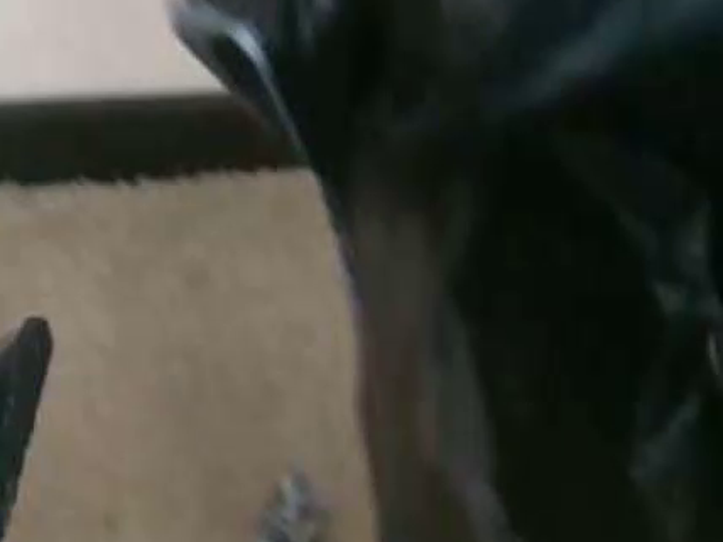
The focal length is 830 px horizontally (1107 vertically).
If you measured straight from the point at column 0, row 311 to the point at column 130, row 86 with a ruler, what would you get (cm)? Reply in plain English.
Around 13.9 cm, point to point.
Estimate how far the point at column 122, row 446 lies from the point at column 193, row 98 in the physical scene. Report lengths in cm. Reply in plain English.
Estimated: 18.9 cm.
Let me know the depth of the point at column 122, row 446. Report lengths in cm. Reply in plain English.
Roughly 47.7 cm.
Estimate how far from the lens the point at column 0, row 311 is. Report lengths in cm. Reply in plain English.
That's 50.8 cm.
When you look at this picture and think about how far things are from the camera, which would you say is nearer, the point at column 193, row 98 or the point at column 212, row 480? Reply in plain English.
The point at column 212, row 480.
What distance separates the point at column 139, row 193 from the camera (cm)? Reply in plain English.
It's 57.1 cm away.
